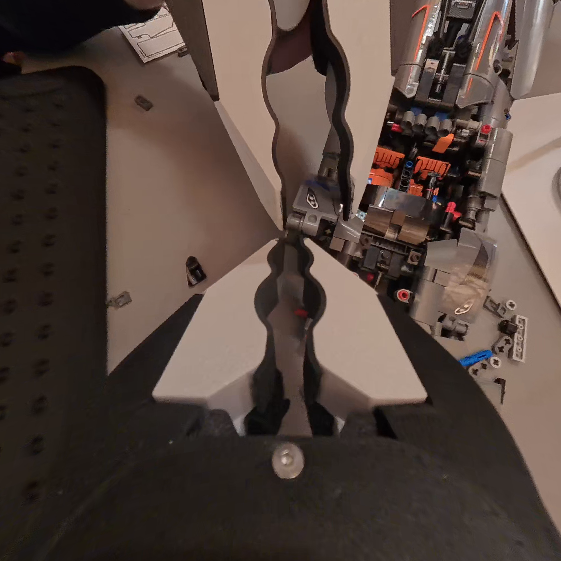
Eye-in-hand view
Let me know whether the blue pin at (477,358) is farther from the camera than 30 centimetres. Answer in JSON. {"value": false}
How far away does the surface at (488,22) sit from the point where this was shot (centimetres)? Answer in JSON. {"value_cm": 16.2}
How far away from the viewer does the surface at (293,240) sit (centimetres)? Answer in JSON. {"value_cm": 15.7}
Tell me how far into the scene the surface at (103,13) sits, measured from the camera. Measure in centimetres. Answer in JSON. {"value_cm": 22.1}
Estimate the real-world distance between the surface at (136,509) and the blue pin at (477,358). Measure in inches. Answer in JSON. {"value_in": 8.4}
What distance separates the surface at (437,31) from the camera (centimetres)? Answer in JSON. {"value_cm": 16.9}
